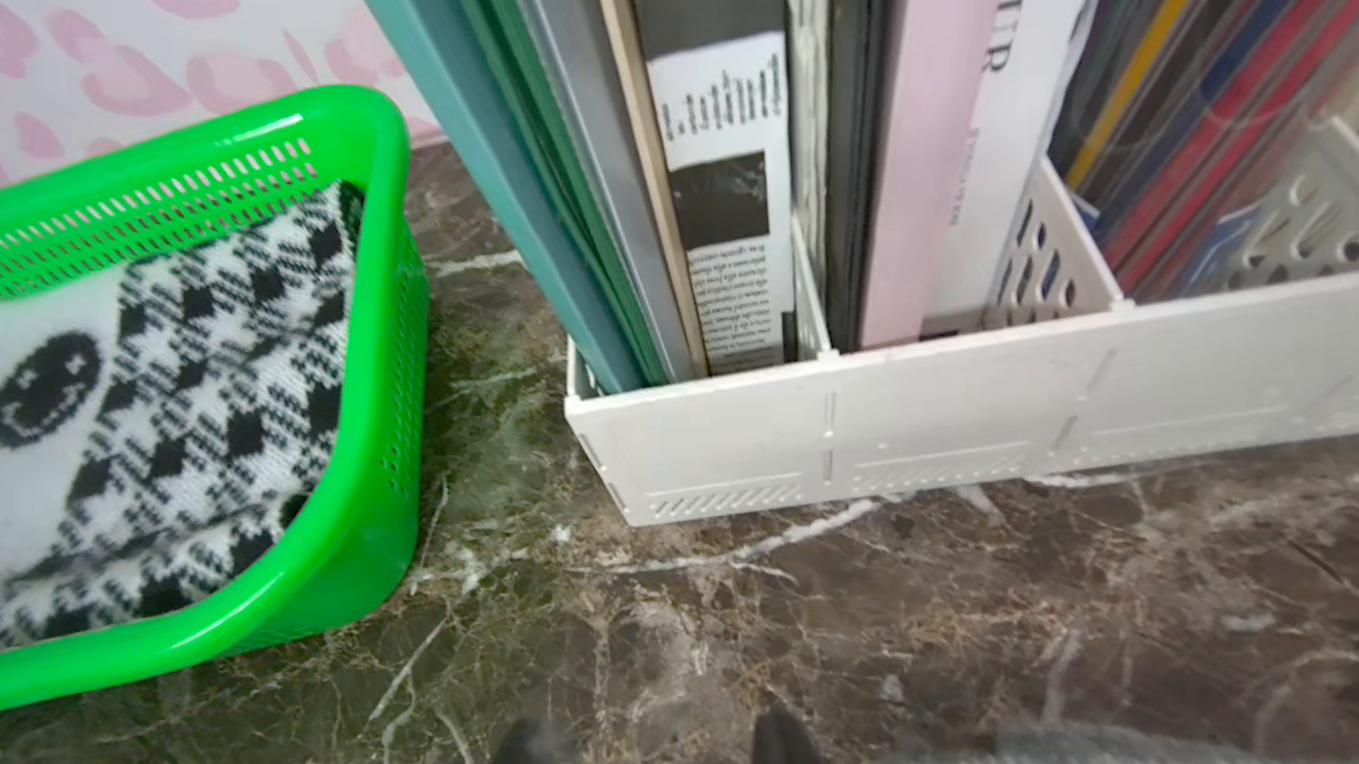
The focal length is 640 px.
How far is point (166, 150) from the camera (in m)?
0.34
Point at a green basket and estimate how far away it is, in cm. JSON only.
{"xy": [147, 200], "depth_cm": 34.4}
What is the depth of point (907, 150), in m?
0.15
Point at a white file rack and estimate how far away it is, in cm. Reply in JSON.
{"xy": [1099, 380], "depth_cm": 19.9}
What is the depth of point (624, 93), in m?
0.17
